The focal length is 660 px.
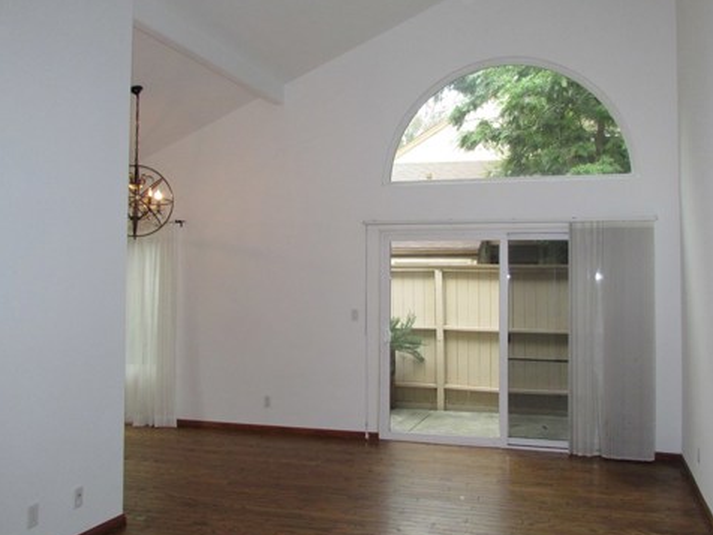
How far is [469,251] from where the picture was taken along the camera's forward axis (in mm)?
5978

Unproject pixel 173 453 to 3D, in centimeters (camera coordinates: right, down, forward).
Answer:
(-152, 155, 573)

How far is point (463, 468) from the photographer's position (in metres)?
5.21

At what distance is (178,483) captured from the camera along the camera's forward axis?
16.1 feet

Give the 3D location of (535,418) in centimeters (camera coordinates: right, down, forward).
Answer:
(157, 133, 577)

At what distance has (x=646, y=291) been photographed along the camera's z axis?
17.6 feet

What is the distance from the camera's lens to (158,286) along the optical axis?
6.71 meters

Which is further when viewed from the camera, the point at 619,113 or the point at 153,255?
the point at 153,255

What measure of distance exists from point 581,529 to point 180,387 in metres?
4.20

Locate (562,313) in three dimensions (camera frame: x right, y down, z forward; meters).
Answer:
(1.80, 0.40, 5.68)

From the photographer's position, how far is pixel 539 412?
5763 millimetres

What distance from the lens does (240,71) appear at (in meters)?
5.62

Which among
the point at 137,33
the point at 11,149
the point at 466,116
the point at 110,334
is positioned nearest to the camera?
the point at 11,149

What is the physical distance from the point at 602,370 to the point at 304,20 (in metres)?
3.81

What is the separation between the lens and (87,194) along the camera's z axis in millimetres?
3844

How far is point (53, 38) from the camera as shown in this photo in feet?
11.7

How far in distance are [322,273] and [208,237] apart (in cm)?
125

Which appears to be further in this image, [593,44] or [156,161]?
[156,161]

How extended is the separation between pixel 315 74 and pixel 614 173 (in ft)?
9.58

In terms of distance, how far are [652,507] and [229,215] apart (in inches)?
175

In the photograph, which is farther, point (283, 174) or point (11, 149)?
point (283, 174)

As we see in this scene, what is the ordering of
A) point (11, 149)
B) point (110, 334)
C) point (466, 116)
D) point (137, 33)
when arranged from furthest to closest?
point (466, 116) > point (137, 33) > point (110, 334) > point (11, 149)

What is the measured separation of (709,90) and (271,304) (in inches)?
164
